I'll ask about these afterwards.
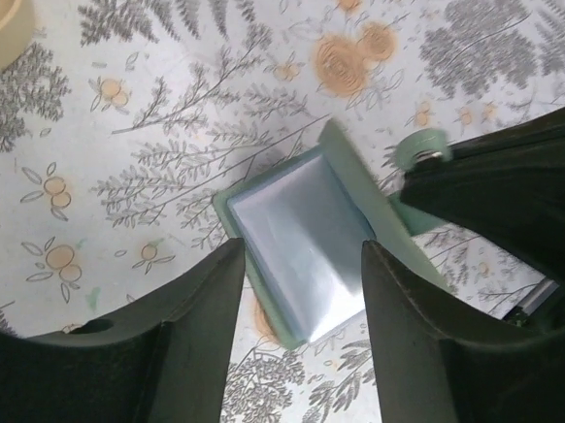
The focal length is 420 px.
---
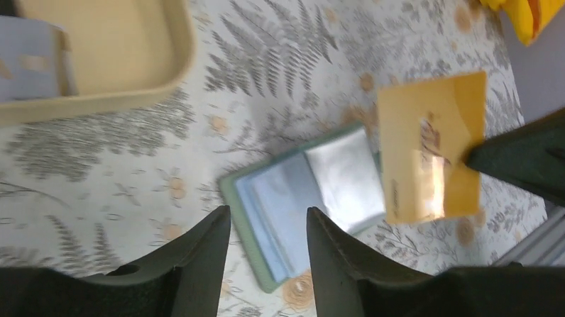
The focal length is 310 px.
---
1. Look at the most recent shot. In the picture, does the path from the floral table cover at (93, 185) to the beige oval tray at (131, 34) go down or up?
Up
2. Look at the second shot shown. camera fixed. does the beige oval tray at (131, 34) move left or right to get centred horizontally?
Right
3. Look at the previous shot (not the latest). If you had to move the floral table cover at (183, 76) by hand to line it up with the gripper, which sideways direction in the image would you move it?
Right
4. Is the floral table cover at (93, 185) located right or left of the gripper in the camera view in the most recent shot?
Left
